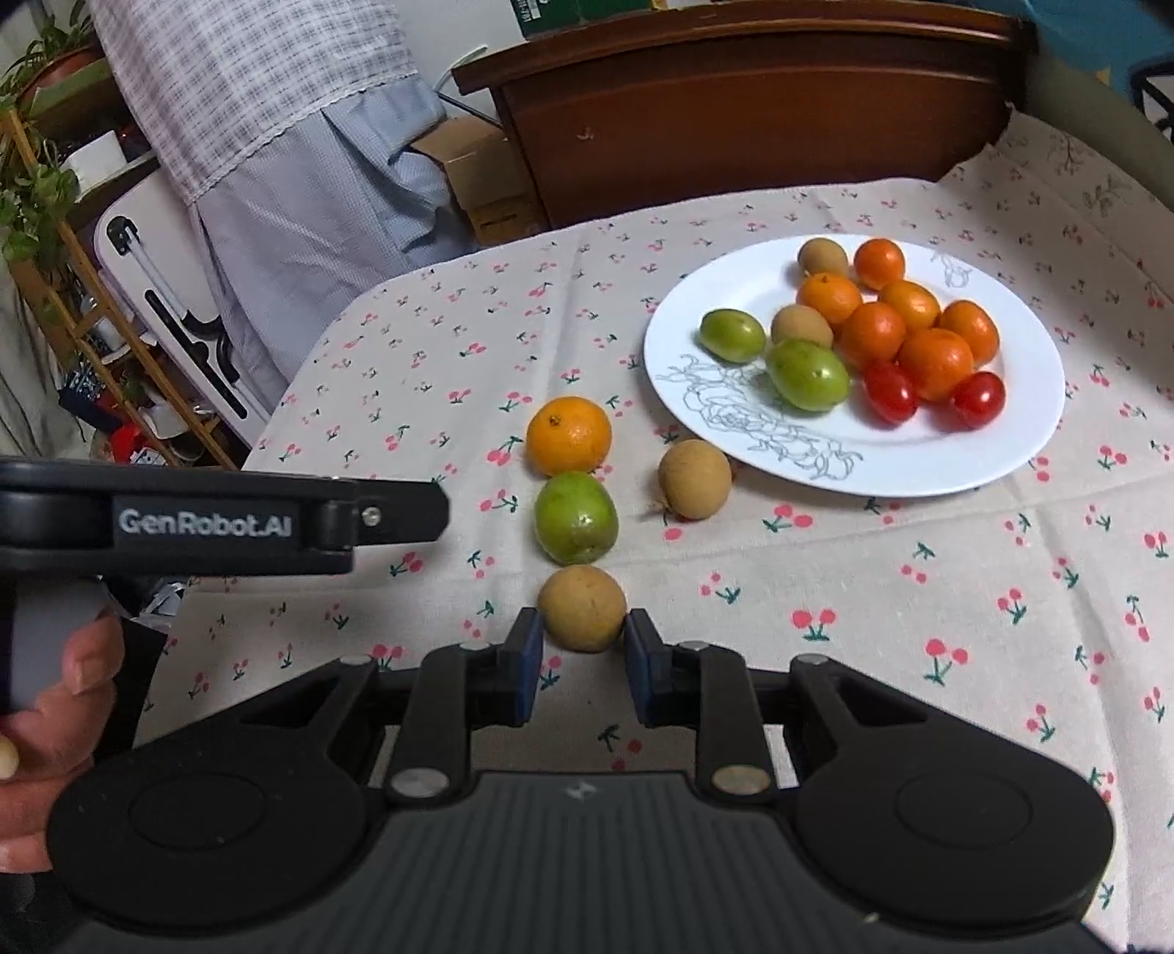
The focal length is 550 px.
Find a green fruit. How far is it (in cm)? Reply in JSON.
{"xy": [577, 515], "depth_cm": 18.1}
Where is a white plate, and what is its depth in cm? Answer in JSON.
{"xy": [734, 410], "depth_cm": 21.0}
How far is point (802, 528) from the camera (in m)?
0.18
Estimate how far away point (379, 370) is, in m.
0.34
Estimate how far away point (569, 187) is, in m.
0.44
